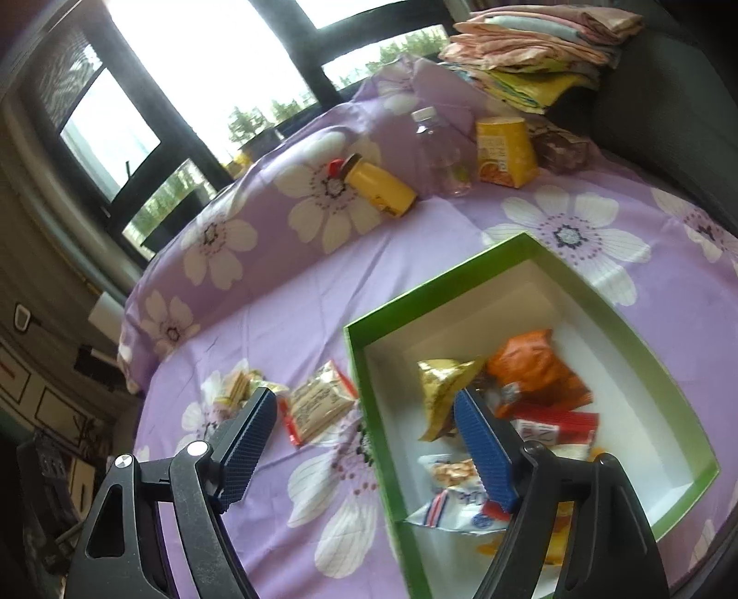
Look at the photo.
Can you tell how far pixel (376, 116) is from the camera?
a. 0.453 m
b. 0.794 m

a.

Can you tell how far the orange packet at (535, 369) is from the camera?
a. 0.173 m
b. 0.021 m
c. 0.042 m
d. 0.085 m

a.

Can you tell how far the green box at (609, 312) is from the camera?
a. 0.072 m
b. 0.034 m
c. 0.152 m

c.

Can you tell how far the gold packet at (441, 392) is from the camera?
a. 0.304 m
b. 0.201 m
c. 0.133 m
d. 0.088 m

b.

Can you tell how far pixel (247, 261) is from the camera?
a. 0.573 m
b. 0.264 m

a.

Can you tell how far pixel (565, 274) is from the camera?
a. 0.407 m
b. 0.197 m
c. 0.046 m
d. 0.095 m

b.

